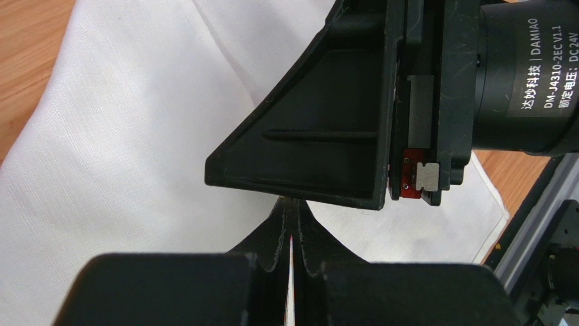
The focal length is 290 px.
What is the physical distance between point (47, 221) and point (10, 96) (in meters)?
0.085

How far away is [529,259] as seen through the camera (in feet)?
1.131

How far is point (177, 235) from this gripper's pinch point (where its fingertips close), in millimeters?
111

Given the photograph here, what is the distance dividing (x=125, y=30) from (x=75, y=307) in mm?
244

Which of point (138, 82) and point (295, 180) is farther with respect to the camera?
point (138, 82)

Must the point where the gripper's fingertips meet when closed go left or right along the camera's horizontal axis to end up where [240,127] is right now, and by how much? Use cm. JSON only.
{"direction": "left", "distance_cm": 2.2}

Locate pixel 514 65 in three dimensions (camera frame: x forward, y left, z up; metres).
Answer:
(0.094, -0.072, 0.033)

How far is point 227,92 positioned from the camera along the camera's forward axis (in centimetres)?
24.1

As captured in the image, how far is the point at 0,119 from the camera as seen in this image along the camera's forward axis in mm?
186

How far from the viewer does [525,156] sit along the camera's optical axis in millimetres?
370

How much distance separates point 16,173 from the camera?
184mm

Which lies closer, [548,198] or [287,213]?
[287,213]

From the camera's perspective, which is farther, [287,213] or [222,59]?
[222,59]

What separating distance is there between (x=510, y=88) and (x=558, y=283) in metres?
0.360

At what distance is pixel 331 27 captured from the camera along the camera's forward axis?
10.3 cm

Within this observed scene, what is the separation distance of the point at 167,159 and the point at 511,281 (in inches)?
15.29

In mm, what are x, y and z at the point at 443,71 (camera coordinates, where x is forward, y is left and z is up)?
(92, -47, 30)

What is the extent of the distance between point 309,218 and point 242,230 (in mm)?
134

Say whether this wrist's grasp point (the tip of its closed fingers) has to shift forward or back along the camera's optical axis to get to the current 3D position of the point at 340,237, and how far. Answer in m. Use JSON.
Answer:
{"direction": "forward", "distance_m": 0.112}

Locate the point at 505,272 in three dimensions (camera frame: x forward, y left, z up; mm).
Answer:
(342, -250, -125)

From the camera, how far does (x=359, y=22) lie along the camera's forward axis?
0.099 m

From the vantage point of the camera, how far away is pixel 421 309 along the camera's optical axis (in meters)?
0.030

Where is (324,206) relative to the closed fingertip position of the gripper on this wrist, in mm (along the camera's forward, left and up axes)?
(109, -27, -17)

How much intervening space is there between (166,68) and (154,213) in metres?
0.111

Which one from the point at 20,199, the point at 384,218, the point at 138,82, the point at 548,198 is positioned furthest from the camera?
the point at 548,198

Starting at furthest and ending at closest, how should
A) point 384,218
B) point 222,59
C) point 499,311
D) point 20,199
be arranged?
point 384,218, point 222,59, point 20,199, point 499,311

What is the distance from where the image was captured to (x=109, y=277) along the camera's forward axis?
0.105 ft
